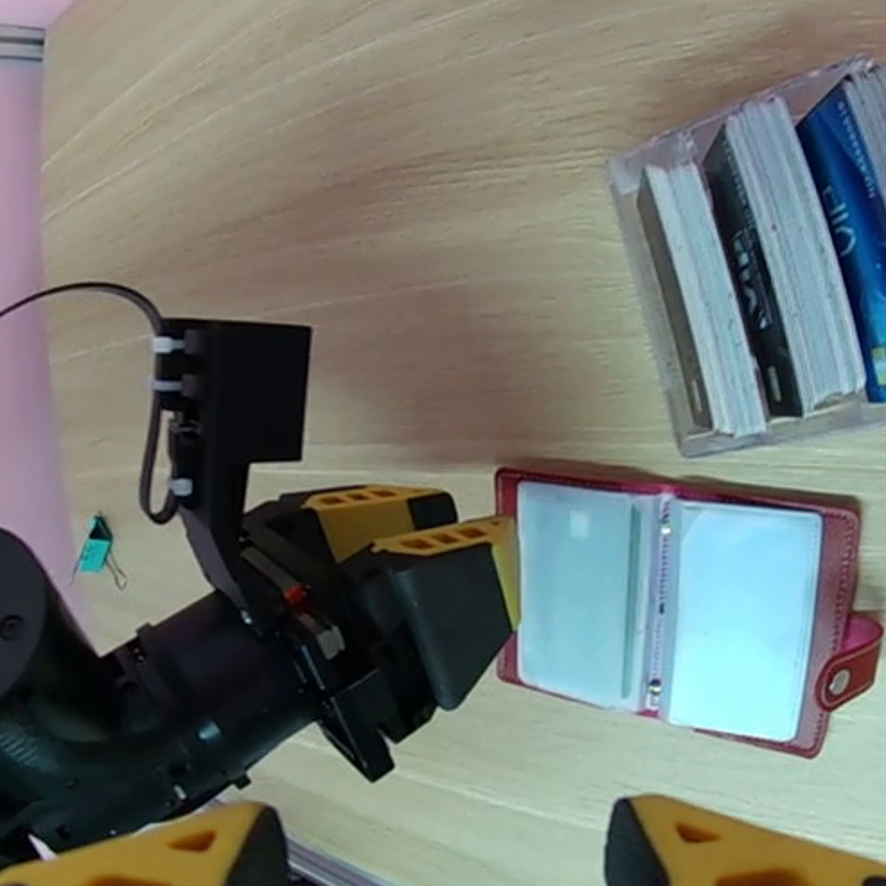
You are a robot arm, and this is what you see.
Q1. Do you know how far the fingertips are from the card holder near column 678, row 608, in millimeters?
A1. 218

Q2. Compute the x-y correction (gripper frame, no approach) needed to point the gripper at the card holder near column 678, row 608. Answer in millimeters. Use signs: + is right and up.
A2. [94, -99]

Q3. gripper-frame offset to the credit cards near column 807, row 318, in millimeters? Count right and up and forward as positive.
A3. [99, 34, 124]

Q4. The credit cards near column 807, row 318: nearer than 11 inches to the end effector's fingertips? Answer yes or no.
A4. yes

